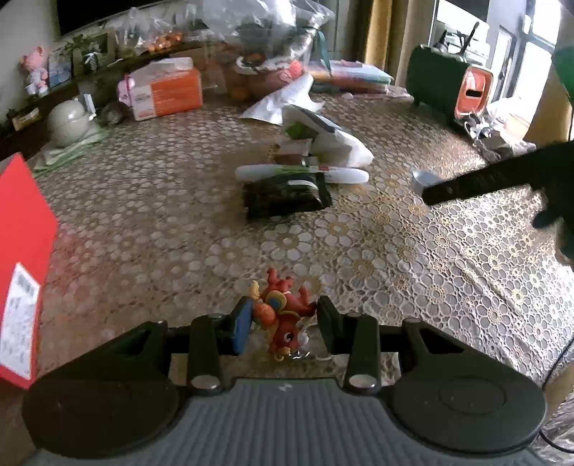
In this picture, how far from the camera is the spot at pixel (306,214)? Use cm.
25.4 cm.
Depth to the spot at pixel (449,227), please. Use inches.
9.9 in.
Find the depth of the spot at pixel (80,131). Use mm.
359 mm.
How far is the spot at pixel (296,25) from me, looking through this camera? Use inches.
14.3 in.
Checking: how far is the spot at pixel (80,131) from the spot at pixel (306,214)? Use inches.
17.6 in.
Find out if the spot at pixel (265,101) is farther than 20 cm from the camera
Yes.
